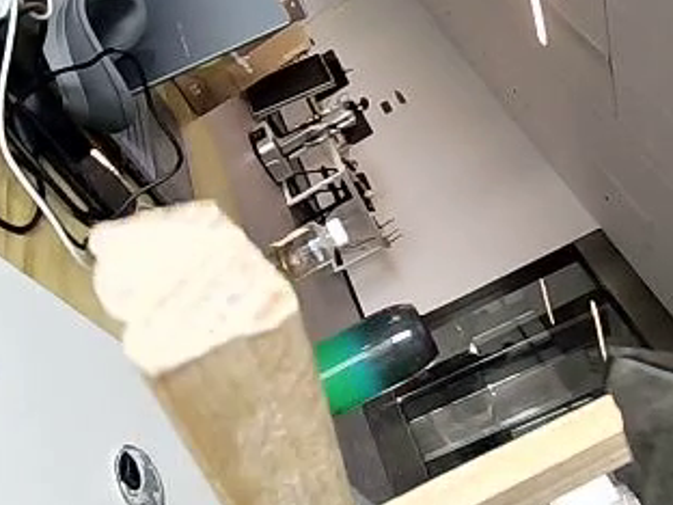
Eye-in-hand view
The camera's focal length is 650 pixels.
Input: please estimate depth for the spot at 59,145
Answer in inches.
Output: 23.7
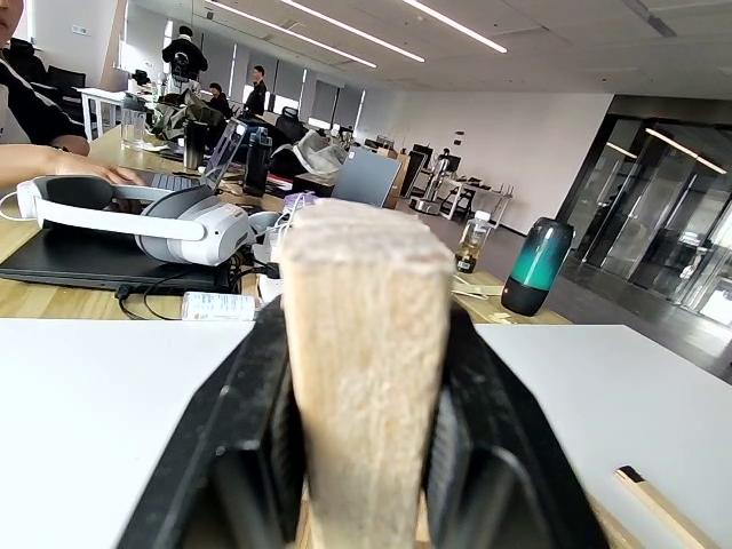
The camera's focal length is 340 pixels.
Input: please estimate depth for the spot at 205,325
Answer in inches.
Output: 16.8
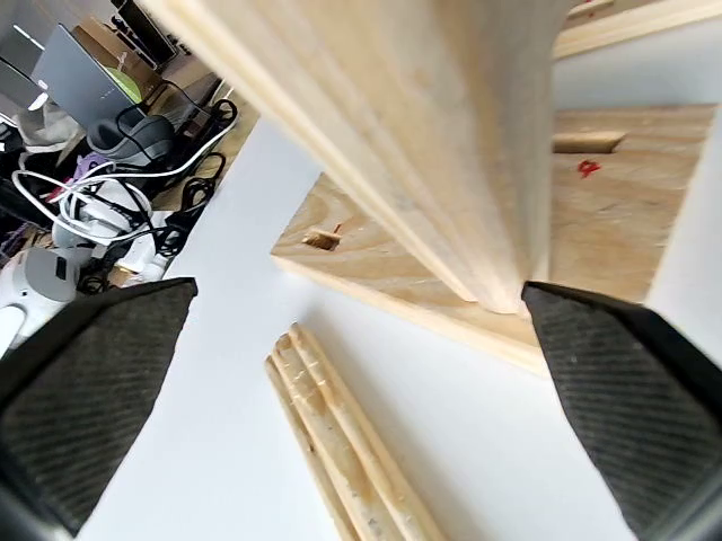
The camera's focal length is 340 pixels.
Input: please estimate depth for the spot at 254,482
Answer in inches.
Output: 8.3
